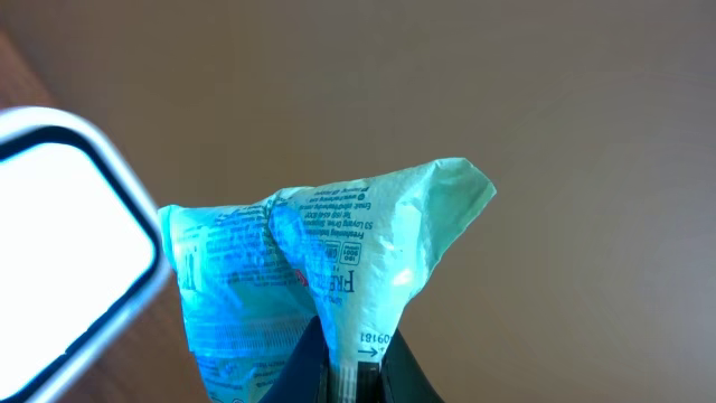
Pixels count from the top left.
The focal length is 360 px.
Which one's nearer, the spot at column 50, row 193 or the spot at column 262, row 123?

The spot at column 50, row 193, it seems.

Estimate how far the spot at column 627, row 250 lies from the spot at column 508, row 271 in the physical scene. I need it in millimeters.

Estimated: 92 millimeters.

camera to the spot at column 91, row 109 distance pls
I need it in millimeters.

Approximately 239 millimeters.

